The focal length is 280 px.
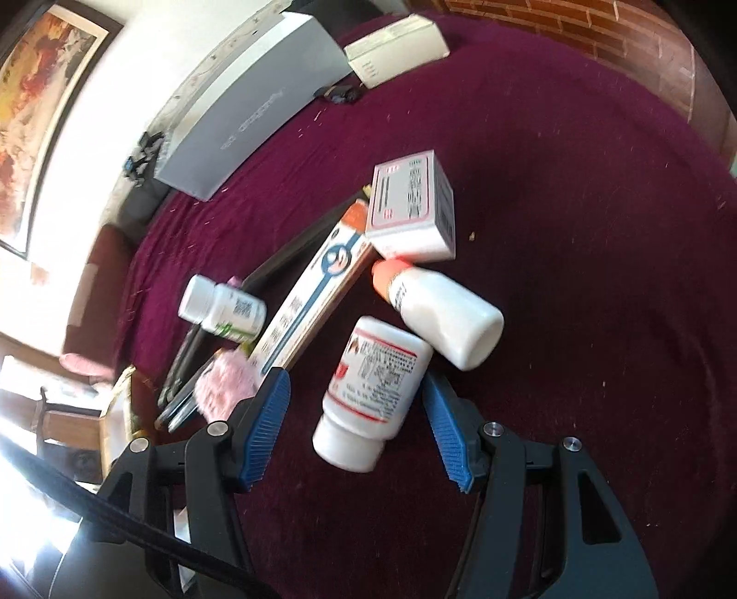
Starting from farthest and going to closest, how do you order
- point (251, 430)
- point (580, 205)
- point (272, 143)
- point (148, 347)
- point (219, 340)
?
point (148, 347) > point (272, 143) > point (219, 340) > point (580, 205) > point (251, 430)

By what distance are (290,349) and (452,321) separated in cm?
8.4

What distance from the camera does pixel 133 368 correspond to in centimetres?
25.9

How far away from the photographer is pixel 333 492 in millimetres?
124

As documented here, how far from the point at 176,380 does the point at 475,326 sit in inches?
9.74

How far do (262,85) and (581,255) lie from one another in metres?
0.323

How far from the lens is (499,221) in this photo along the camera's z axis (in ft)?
0.407

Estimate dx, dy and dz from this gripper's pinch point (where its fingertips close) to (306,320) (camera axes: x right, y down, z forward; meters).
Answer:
(-0.025, -0.028, 0.013)

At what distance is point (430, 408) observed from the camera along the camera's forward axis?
99 millimetres

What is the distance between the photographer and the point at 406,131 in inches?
7.15

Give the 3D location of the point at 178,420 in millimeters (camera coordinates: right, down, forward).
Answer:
(-159, 107, 206)

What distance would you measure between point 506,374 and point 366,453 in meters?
0.064

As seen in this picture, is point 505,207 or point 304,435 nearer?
point 505,207

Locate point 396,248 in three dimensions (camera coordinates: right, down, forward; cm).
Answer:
(1.9, -2.4, 12.3)

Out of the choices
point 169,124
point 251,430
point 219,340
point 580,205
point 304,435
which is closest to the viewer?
point 251,430

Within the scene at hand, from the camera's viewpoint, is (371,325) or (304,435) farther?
(304,435)

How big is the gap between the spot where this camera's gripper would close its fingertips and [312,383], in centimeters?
3.4

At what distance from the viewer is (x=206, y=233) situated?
31.6 cm

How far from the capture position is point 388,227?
0.116 metres

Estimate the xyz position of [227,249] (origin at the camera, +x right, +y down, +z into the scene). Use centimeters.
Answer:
(-12.8, -5.4, 26.5)

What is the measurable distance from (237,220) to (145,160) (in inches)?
56.63

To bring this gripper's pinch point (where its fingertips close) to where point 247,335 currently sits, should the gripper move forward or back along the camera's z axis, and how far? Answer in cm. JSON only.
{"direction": "forward", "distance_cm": 3.9}

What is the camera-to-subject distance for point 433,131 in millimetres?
167

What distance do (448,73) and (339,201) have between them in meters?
0.160

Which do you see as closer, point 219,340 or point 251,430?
point 251,430

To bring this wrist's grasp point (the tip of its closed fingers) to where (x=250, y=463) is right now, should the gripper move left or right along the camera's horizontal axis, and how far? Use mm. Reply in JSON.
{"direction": "left", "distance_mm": 31}

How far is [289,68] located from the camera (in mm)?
224
